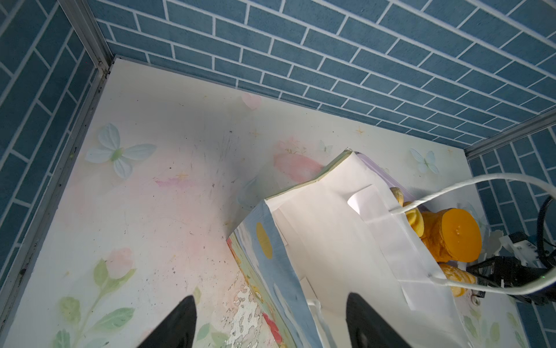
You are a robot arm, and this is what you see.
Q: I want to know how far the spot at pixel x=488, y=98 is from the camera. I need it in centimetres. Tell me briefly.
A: The spot at pixel x=488, y=98 sits 53.6 cm from the camera.
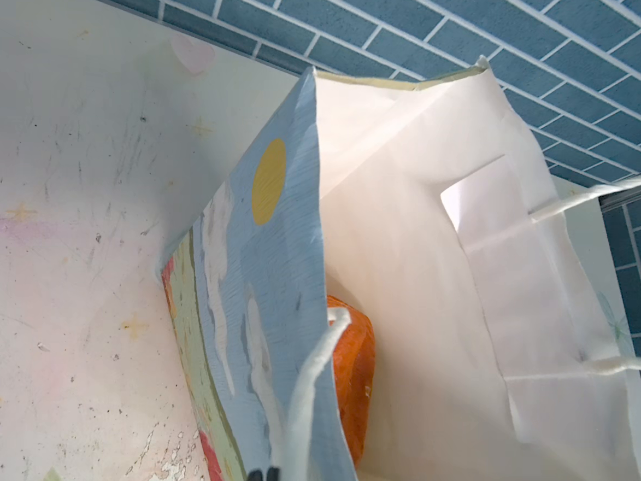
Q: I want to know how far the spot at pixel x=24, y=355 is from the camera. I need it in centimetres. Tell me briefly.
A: The spot at pixel x=24, y=355 sits 26.6 cm from the camera.
